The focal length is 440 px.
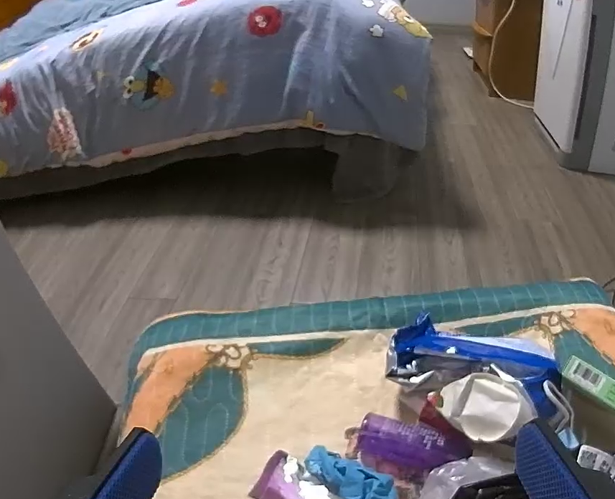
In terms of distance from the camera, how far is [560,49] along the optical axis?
3.536ft

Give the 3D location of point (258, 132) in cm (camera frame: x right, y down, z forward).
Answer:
(-11.4, -27.3, 99.8)

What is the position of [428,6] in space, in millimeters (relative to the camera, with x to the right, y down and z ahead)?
(855, -1866, 2888)

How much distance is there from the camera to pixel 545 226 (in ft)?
3.035

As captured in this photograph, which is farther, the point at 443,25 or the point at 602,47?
the point at 443,25

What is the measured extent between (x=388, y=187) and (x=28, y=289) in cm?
84.5

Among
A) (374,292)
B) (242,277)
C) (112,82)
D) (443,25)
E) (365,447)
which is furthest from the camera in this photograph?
(443,25)

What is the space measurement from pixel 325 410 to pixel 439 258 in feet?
1.880

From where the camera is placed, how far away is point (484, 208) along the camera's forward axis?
997mm

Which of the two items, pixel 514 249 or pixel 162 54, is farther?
pixel 162 54

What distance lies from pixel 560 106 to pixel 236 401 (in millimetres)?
1260

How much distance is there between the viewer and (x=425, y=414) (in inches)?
12.49

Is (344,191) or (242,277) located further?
(344,191)

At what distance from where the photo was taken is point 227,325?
0.440 m

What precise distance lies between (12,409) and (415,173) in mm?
1056

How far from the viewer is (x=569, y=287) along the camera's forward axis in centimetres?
41.8

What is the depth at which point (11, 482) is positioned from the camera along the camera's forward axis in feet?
1.076

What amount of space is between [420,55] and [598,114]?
624mm

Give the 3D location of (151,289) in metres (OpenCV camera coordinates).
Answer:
(-0.329, 0.077, 0.887)

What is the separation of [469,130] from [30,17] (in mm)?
2091

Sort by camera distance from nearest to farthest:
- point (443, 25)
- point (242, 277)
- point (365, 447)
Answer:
point (365, 447), point (242, 277), point (443, 25)

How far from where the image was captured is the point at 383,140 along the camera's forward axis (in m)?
0.986

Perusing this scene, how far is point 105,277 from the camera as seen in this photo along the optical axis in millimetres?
944
